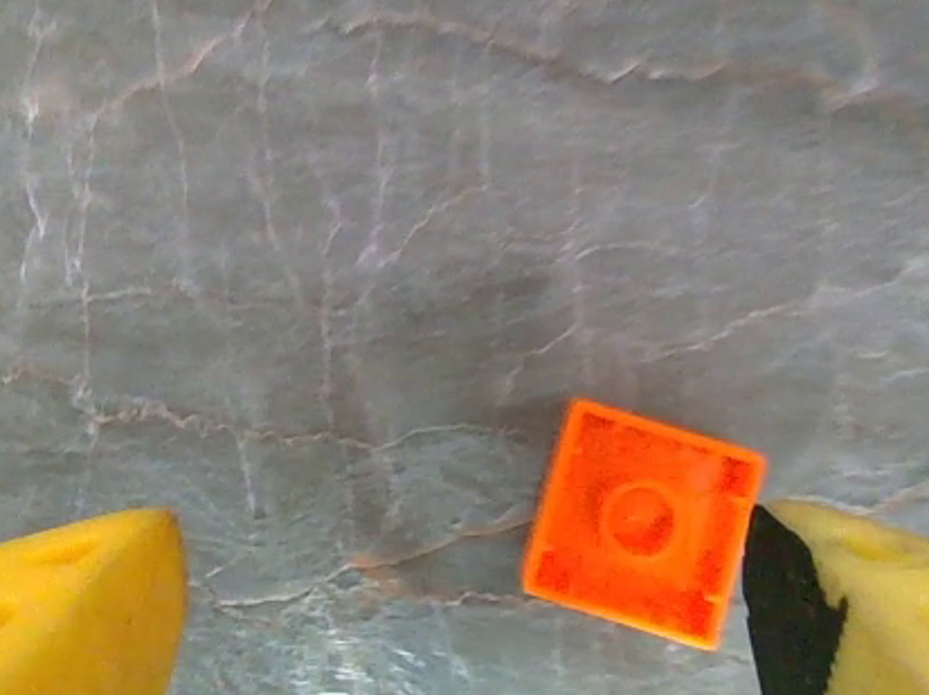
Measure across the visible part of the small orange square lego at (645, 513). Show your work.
True size ≈ 3.2 cm
Edge pixels: (613, 619), (672, 427)
Size in the image = √((672 − 613)² + (619 − 427)²) = 201 px
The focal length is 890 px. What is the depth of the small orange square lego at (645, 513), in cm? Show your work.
Distance from the camera = focal length × true size ÷ size in the image = 890 × 3.2 ÷ 201 = 14.2 cm
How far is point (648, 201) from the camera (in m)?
0.160
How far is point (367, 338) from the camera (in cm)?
15.9
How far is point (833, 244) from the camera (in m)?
0.158
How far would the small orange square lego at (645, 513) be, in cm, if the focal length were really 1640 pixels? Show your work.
Distance from the camera = focal length × true size ÷ size in the image = 1640 × 3.2 ÷ 201 = 26.1 cm
